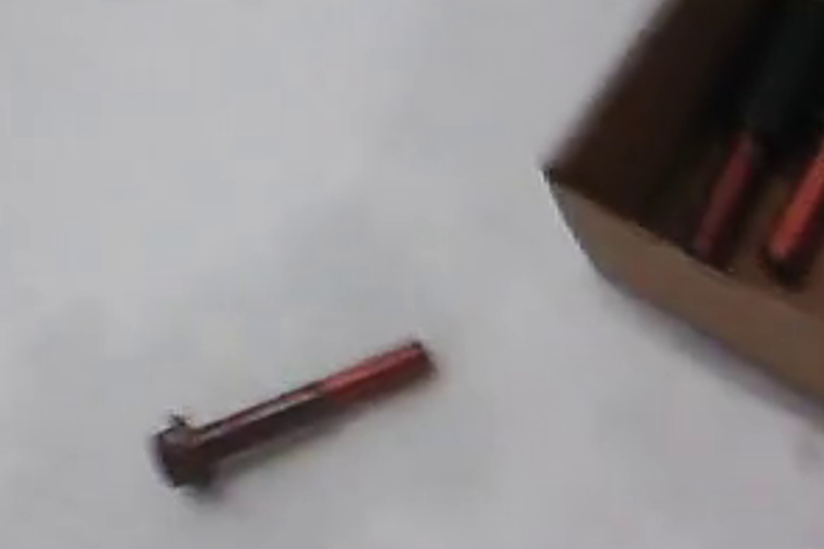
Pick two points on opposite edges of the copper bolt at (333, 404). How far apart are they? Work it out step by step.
Actual span ≈ 7.0 cm
Edges: (159, 463), (430, 373)
Apparent span = sqrt((430 - 159)^2 + (463 - 373)^2) = 286 px
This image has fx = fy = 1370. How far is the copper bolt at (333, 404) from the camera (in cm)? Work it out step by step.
Depth = focal length * actual span / apparent span = 1370 * 7.0 / 286 = 33.5 cm
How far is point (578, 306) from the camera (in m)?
0.327
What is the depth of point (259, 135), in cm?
36.2
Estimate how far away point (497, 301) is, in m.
0.333
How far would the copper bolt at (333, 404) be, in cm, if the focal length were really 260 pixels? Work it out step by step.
Depth = focal length * actual span / apparent span = 260 * 7.0 / 286 = 6.4 cm
